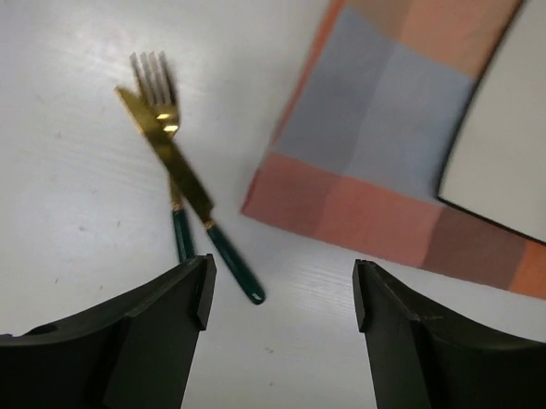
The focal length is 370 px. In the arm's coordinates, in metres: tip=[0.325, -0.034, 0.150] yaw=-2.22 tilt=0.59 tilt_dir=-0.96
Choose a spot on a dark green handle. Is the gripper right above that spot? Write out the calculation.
Dark green handle: pixel (239, 268)
Going straight down, the gripper lands at: (252, 192)
Error right in the picture ≈ -0.013 m
Error up in the picture ≈ -0.067 m
Picture right, in the arm's axes = (cos(yaw), sin(yaw)) = (cos(-2.22), sin(-2.22)) = (-0.605, -0.797)
Picture up, in the arm's axes = (-sin(yaw), cos(yaw)) = (0.797, -0.605)
Move = error right · picture right + error up · picture up = -0.013 · (-0.605, -0.797) + (-0.067) · (0.797, -0.605) = (-0.046, 0.051) m
New position = tip + move = (0.325, -0.034) + (-0.046, 0.051) = (0.279, 0.017) m
Length of the move = √((-0.046)² + 0.051²) = 0.069 m
Lined up (within 0.02 m)? 0.069 ≥ 0.02, so no
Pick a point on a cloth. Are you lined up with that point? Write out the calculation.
Cloth: pixel (348, 175)
Going straight down, the gripper lands at: (252, 192)
Error right in the picture ≈ 0.076 m
Error up in the picture ≈ 0.010 m
Picture right, in the arm's axes = (cos(yaw), sin(yaw)) = (cos(-2.22), sin(-2.22)) = (-0.605, -0.797)
Picture up, in the arm's axes = (-sin(yaw), cos(yaw)) = (0.797, -0.605)
Move = error right · picture right + error up · picture up = 0.076 · (-0.605, -0.797) + 0.010 · (0.797, -0.605) = (-0.038, -0.067) m
New position = tip + move = (0.325, -0.034) + (-0.038, -0.067) = (0.287, -0.101) m
Length of the move = √((-0.038)² + (-0.067)²) = 0.077 m
Lined up (within 0.02 m)? 0.077 ≥ 0.02, so no
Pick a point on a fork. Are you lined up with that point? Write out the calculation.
Fork: pixel (157, 88)
Going straight down, the gripper lands at: (252, 192)
Error right in the picture ≈ -0.063 m
Error up in the picture ≈ 0.073 m
Picture right, in the arm's axes = (cos(yaw), sin(yaw)) = (cos(-2.22), sin(-2.22)) = (-0.605, -0.797)
Picture up, in the arm's axes = (-sin(yaw), cos(yaw)) = (0.797, -0.605)
Move = error right · picture right + error up · picture up = -0.063 · (-0.605, -0.797) + 0.073 · (0.797, -0.605) = (0.096, 0.006) m
New position = tip + move = (0.325, -0.034) + (0.096, 0.006) = (0.421, -0.028) m
Length of the move = √(0.096² + 0.006²) = 0.096 m
Lined up (within 0.02 m)? 0.096 ≥ 0.02, so no
